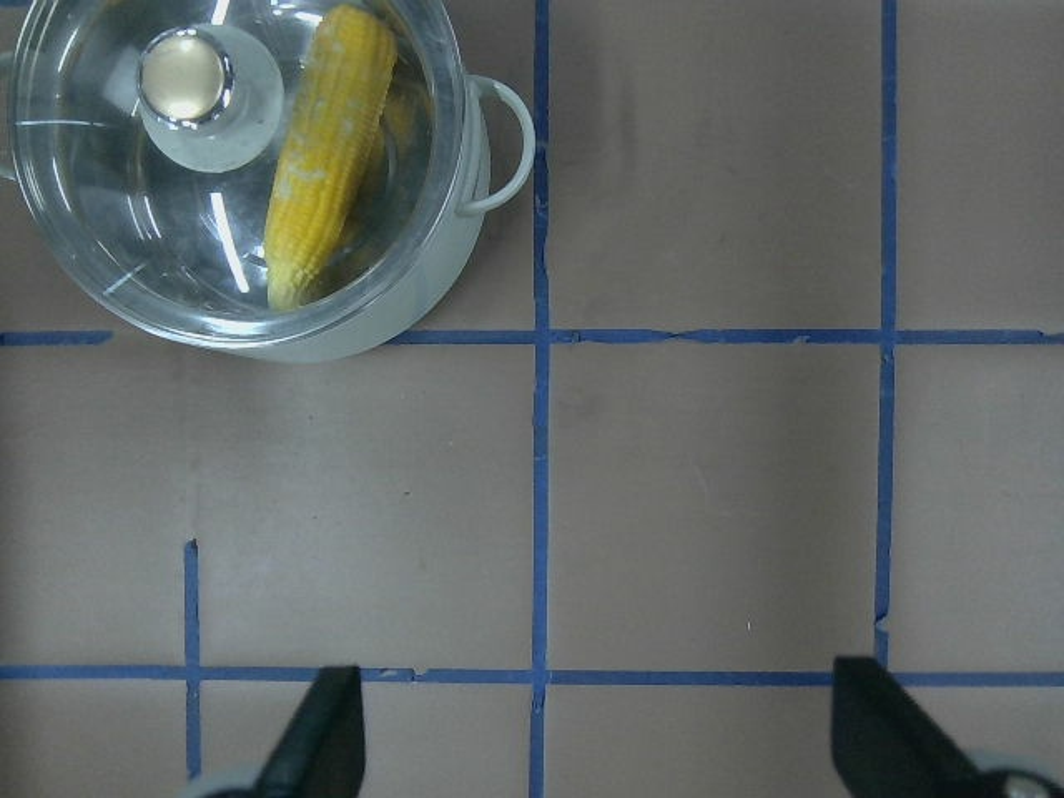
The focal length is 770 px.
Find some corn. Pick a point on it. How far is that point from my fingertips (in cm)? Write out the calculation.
Where the fingertips would meet: pixel (592, 677), depth ≈ 16.0 cm
Corn: pixel (334, 150), depth ≈ 43.6 cm
Ahead = object depth - fingertip depth = 43.6 - 16.0 = 27.6 cm
Right of the fingertips ≈ -12.5 cm
Down from the fingertips ≈ -19.8 cm
Straight-line distance = √(ahead² + right² + down²) = √(27.6² + (-12.5)² + (-19.8)²) = 36.2 cm
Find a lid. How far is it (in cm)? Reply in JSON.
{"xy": [102, 233], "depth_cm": 42.3}
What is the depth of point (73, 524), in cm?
54.2
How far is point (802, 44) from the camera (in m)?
0.521
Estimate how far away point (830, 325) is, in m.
0.527
